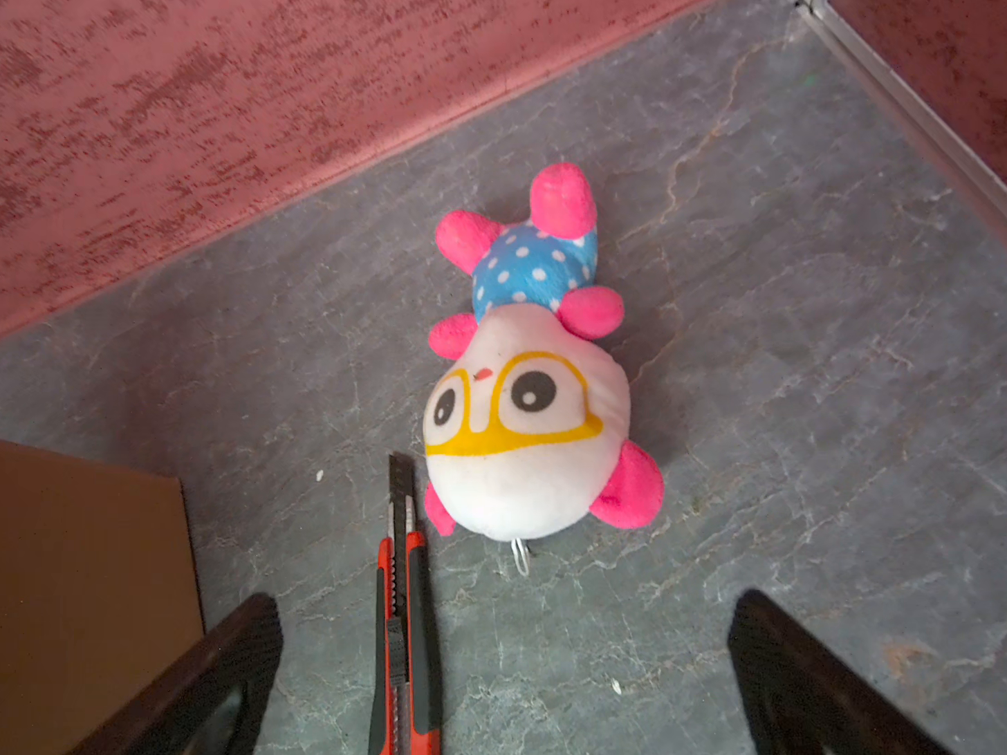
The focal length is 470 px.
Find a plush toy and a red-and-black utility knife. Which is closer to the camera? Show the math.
Plush toy: at (535, 462), depth ≈ 21.8 cm
Red-and-black utility knife: at (402, 741), depth ≈ 25.4 cm
Compare the depths: 21.8 < 25.4
Answer: plush toy
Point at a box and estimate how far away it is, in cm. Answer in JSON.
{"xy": [19, 580], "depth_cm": 24.9}
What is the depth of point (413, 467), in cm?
32.6
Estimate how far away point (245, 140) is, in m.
0.454
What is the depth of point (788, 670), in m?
0.075
